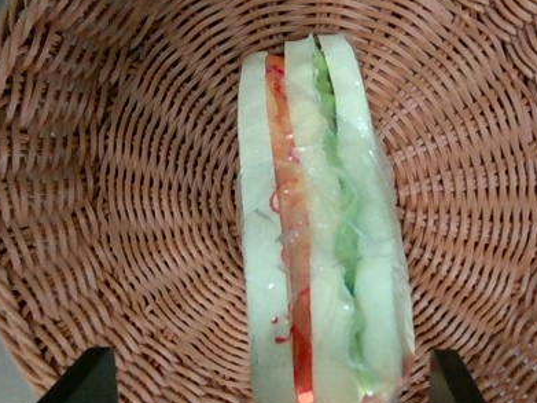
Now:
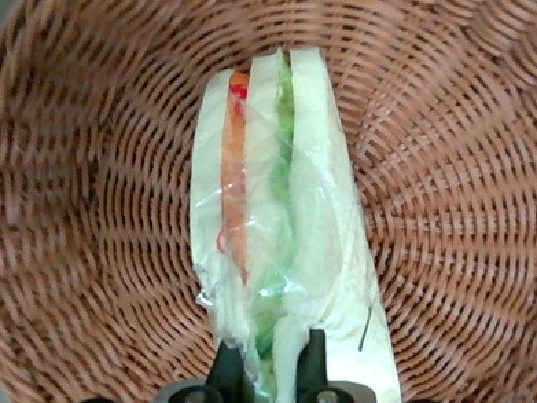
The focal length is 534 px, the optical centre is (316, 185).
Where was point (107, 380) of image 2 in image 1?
[81, 299]
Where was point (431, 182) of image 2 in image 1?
[439, 181]
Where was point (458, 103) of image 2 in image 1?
[481, 112]
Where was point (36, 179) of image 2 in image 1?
[57, 87]
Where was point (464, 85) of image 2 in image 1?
[492, 98]
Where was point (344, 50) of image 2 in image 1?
[386, 35]
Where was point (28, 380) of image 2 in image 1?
[6, 281]
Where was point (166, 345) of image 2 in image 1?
[145, 280]
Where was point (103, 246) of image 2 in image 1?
[105, 170]
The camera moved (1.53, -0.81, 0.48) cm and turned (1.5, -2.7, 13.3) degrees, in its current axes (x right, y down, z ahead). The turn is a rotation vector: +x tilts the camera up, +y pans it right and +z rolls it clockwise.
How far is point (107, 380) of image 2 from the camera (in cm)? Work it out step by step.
In image 1: (81, 299)
Lens distortion: small
Corrected for the turn = (81, 299) rotated by (-1.5, 2.7, -13.3) degrees = (142, 359)
Shift in x = 142 - 107 = 35 px
Pixels from centre = 142 - 316 = -174 px
Depth = (focal length * move right - pixels from centre * move ahead) / shift = (534 * 1.53 - (-174) * 0.48) / 35 = (817.02 - (-83.52)) / 35 = 900.54 / 35 = 25.7 cm
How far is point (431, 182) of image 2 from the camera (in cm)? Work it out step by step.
In image 1: (439, 181)
Lens distortion: small
Corrected for the turn = (439, 181) rotated by (-1.5, 2.7, -13.3) degrees = (463, 163)
Shift in x = 463 - 431 = 32 px
Pixels from centre = 463 - 316 = 147 px
Depth = (focal length * move right - pixels from centre * move ahead) / shift = (534 * 1.53 - 147 * 0.48) / 32 = (817.02 - 70.56) / 32 = 746.46 / 32 = 23.3 cm
